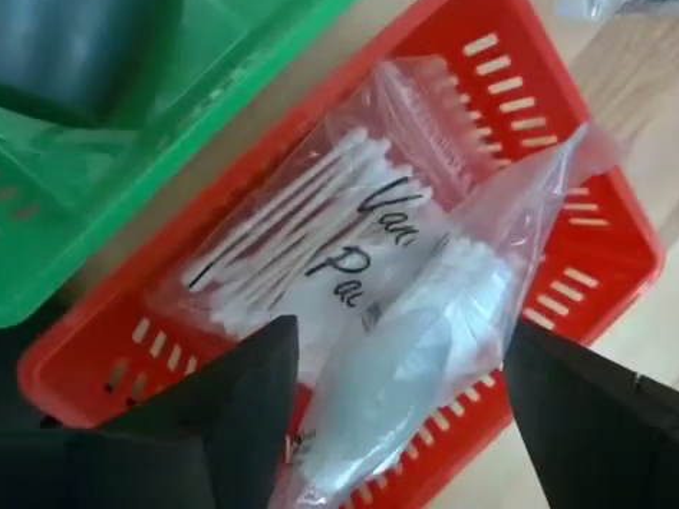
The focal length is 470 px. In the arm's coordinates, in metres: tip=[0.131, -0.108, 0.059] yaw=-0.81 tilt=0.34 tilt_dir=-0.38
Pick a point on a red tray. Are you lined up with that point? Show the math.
Red tray: at (118, 351)
Going straight down, the gripper lands at: (407, 336)
Offset right in the image: about -0.070 m
Offset up in the image: about -0.011 m
Image right, in the arm's axes = (cos(yaw), sin(yaw)) = (cos(-0.81), sin(-0.81)) = (0.689, -0.724)
Image up, in the arm's axes = (-sin(yaw), cos(yaw)) = (0.724, 0.689)
Move = offset right * image right + offset up * image up = -0.070 * (0.689, -0.724) + (-0.011) * (0.724, 0.689) = (-0.056, 0.043) m
Target = tip + move = (0.131, -0.108) + (-0.056, 0.043) = (0.075, -0.065) m
Length of the move = sqrt((-0.056)^2 + 0.043^2) = 0.071 m
Lined up (within 0.02 m)? 0.071 >= 0.02, so no
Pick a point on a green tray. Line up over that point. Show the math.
Green tray: at (25, 187)
Going straight down, the gripper lands at: (407, 336)
Offset right in the image: about -0.095 m
Offset up in the image: about 0.034 m
Image right, in the arm's axes = (cos(yaw), sin(yaw)) = (cos(-0.81), sin(-0.81)) = (0.689, -0.724)
Image up, in the arm's axes = (-sin(yaw), cos(yaw)) = (0.724, 0.689)
Move = offset right * image right + offset up * image up = -0.095 * (0.689, -0.724) + 0.034 * (0.724, 0.689) = (-0.041, 0.092) m
Target = tip + move = (0.131, -0.108) + (-0.041, 0.092) = (0.090, -0.016) m
Length of the move = sqrt((-0.041)^2 + 0.092^2) = 0.101 m
Lined up already (within 0.02 m)? 0.101 >= 0.02, so no
